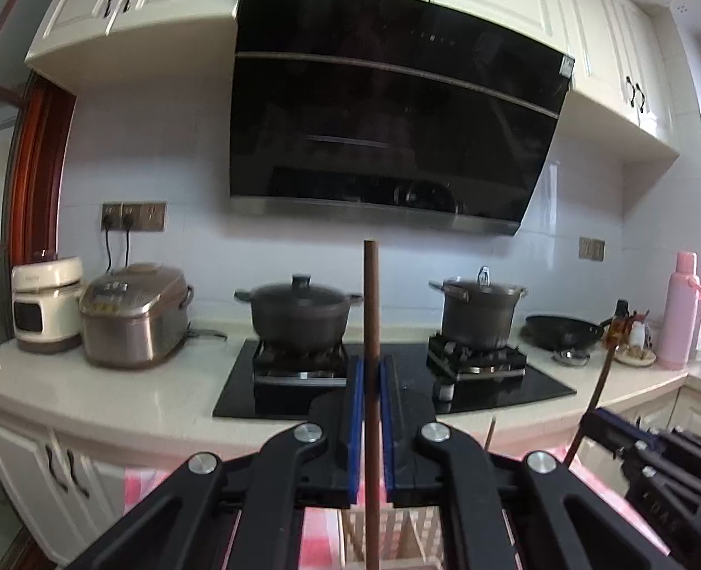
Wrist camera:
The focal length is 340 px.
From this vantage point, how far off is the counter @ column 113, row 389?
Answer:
About 22.2 inches from the camera.
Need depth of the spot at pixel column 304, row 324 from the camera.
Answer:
Maybe 27.7 inches.
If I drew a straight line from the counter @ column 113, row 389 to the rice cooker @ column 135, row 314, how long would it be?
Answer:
That's roughly 6.7 inches.
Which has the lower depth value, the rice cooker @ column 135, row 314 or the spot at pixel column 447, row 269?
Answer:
The rice cooker @ column 135, row 314 is in front.
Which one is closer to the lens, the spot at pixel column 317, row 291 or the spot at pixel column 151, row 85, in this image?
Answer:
Looks like the spot at pixel column 317, row 291.
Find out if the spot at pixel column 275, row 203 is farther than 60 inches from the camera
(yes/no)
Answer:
No
